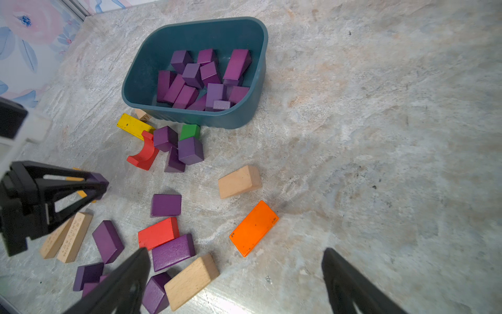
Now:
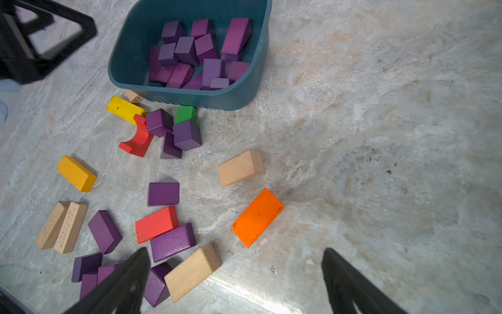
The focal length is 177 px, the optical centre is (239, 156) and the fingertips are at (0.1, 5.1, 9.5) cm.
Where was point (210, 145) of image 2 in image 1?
[211, 160]
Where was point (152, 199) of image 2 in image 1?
[155, 210]
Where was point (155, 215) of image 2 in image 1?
[157, 226]
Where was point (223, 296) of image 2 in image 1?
[220, 306]
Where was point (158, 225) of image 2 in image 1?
[160, 235]
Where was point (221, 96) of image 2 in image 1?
[223, 116]
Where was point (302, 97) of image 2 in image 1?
[295, 119]
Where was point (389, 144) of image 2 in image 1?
[374, 162]
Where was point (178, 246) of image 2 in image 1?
[178, 255]
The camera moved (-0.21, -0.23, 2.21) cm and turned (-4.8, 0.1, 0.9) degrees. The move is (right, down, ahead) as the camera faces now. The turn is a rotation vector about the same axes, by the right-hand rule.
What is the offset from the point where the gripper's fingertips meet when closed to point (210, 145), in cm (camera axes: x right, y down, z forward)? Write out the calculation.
Same point in image 1: (211, 160)
Lens distortion: small
Without the rotation = (211, 160) rotated by (4.8, -0.1, -0.9) degrees = (211, 146)
Parallax in x = 211 − 210 = 1 px, too small to triangulate
Depth ≈ 28.4 cm
Right of the camera ≈ -4.8 cm
Down from the camera ≈ -1.6 cm
Offset = (right, down, depth) − fingertips = (-4.8, -1.6, 28.4) − (0.1, 5.1, 9.5) = (-4.9, -6.7, 18.9) cm
Between the fingers? no
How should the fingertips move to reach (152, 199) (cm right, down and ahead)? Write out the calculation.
Same point in image 1: (155, 210)
Lens distortion: small
Without the rotation = (155, 210) rotated by (4.8, -0.1, -0.9) degrees = (157, 195)
Parallax in x = 157 − 152 = 5 px, too small to triangulate
Depth ≈ 26.2 cm
Right of the camera ≈ -12.8 cm
Down from the camera ≈ 5.9 cm
Offset = (right, down, depth) − fingertips = (-12.8, 5.9, 26.2) − (0.1, 5.1, 9.5) = (-12.9, 0.8, 16.7) cm
Between the fingers? no
